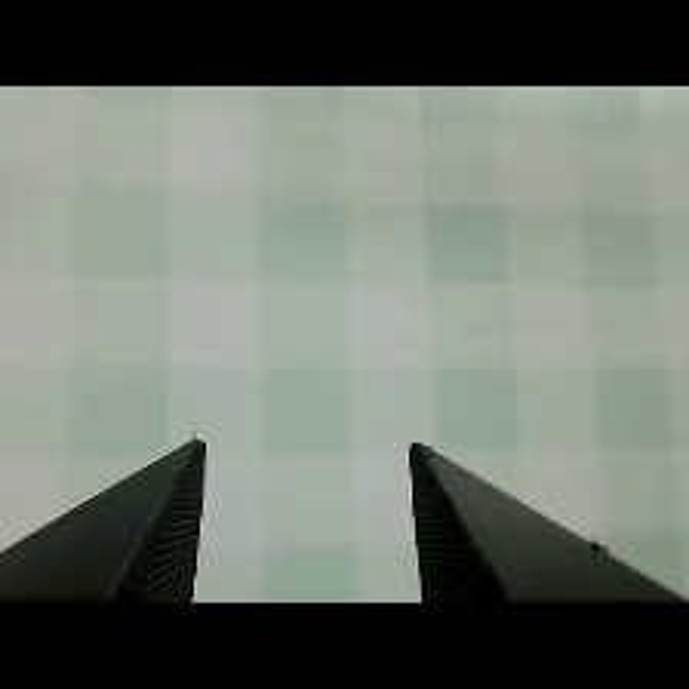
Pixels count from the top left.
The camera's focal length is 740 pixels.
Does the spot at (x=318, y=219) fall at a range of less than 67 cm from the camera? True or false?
True.
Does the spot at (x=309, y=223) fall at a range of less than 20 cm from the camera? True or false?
False.
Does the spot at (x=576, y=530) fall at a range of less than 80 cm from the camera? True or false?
True.
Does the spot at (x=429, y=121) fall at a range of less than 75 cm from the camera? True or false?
True.
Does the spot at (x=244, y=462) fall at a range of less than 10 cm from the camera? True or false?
False.
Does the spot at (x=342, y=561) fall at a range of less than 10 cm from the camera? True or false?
False.
